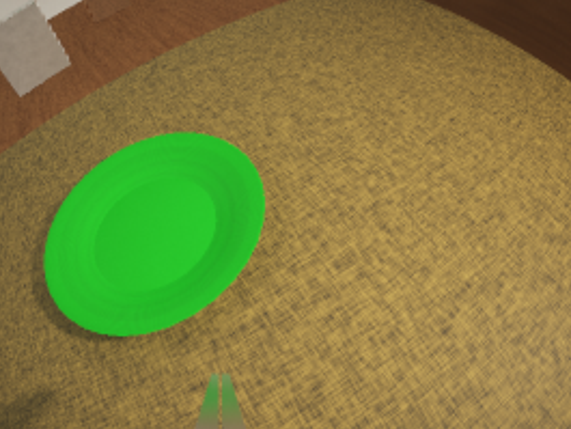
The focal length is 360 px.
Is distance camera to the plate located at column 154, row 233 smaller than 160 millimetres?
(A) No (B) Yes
A
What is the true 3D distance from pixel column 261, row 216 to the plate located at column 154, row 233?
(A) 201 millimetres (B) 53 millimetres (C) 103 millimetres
C
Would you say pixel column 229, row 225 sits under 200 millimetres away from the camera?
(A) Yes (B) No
B
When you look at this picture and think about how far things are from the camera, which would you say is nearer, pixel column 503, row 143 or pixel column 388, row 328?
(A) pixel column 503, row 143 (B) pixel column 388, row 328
B
